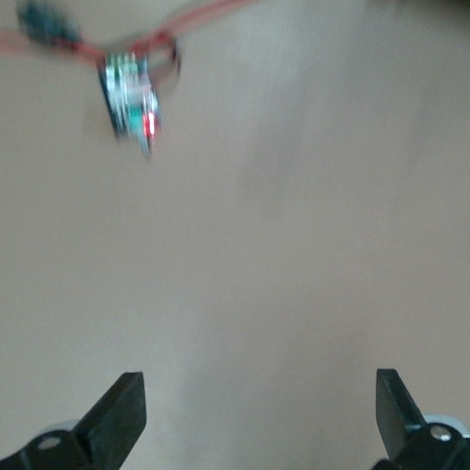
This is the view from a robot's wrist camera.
Input: The small circuit board @ [131, 90], left or right of the fingertips, and how much? (in millimeters) Roughly is fine.
Output: 104 mm left
Input: Vertically, in the gripper's view, how far is the small circuit board @ [131, 90] from the jaws' center line? (in millimeters) Roughly is fine.
Output: 154 mm up
Input: What is the forward (approach-axis) distance from the jaw tips to the small circuit board @ [131, 90]? (in millimeters) Roughly is fine.
Output: roughly 135 mm
